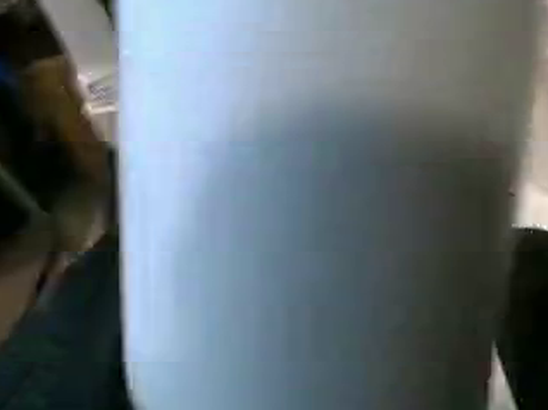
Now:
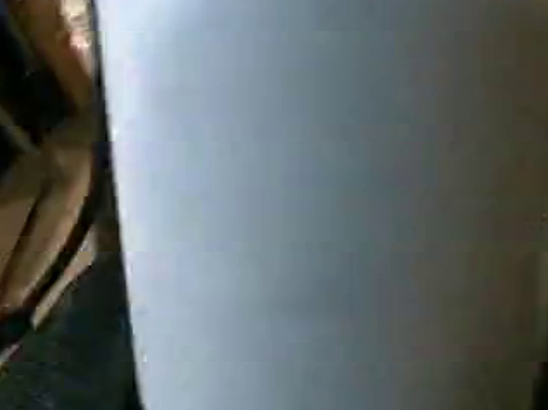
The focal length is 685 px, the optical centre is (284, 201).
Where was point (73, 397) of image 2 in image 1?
on the gripper
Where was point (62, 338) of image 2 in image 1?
on the gripper
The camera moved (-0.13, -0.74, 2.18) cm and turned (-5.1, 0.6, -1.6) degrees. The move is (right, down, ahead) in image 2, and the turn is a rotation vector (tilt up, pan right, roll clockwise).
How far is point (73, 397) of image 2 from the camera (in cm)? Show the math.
Same point in image 1: it moves with the camera, so can't triangulate
Depth by eye ≈ 7.2 cm
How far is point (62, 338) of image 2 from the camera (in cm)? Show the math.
Same point in image 1: it moves with the camera, so can't triangulate
Depth by eye ≈ 7.8 cm
